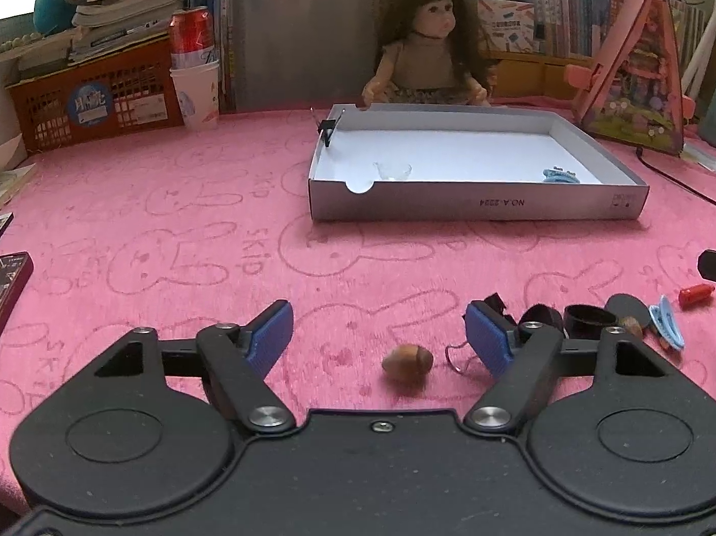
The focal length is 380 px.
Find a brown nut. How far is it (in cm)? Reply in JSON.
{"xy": [408, 363], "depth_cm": 16.4}
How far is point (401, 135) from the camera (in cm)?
45.9
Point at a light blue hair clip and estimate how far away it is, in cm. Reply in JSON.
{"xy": [667, 327], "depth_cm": 17.6}
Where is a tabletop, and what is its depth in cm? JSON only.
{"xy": [129, 209], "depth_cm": 30.7}
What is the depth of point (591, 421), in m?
0.053
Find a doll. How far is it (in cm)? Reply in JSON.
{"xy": [430, 52], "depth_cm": 51.8}
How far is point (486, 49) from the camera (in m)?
0.550
